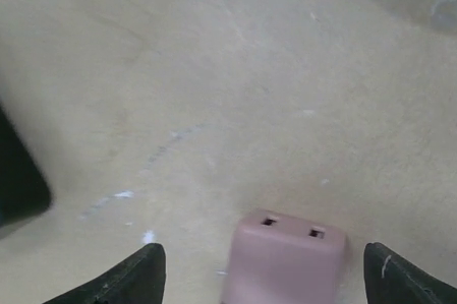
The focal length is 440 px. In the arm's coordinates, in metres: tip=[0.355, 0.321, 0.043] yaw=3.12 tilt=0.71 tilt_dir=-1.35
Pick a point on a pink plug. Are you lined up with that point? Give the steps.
Pink plug: pixel (288, 250)
Spot straight below the gripper: (270, 243)
Error right in the image: about 0.007 m
Error up in the image: about -0.003 m
Image right, in the arm's axes = (cos(yaw), sin(yaw)) = (cos(3.12), sin(3.12)) = (-1.000, 0.022)
Image up, in the arm's axes = (-sin(yaw), cos(yaw)) = (-0.022, -1.000)
Move = error right * image right + error up * image up = 0.007 * (-1.000, 0.022) + (-0.003) * (-0.022, -1.000) = (-0.007, 0.003) m
Goal = tip + move = (0.355, 0.321) + (-0.007, 0.003) = (0.348, 0.324) m
Length of the move = sqrt((-0.007)^2 + 0.003^2) = 0.008 m
Lined up (within 0.02 m)? 0.008 < 0.02, so yes
